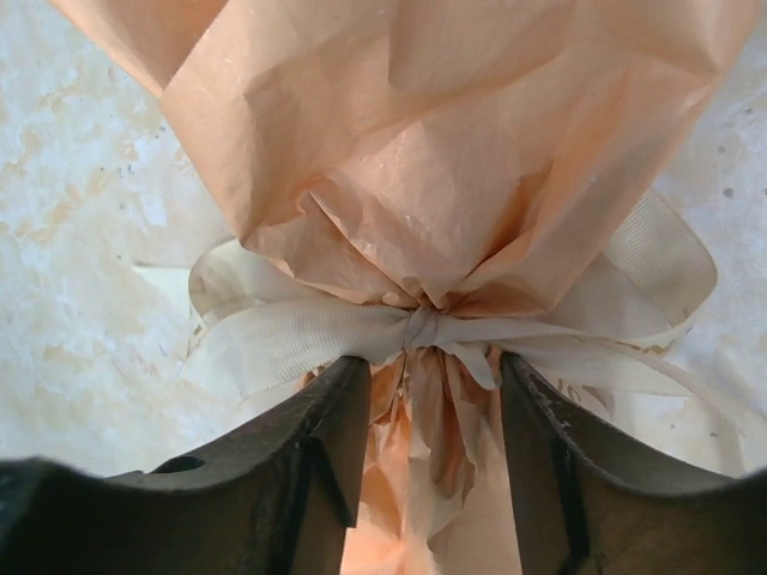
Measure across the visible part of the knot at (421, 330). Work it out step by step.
Actual span ≈ 1.1 cm
Edge pixels: (419, 347), (424, 307)
Apparent span = √((424 - 419)² + (347 - 307)²) = 40 px
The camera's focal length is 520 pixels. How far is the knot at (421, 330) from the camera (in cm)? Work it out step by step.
Distance = focal length × actual span / apparent span = 520 × 1.1 / 40 = 14.3 cm
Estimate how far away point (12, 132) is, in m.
0.244
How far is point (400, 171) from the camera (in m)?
0.123
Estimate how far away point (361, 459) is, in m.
0.136
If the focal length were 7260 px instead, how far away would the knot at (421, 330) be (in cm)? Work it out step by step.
Distance = focal length × actual span / apparent span = 7260 × 1.1 / 40 = 199.7 cm
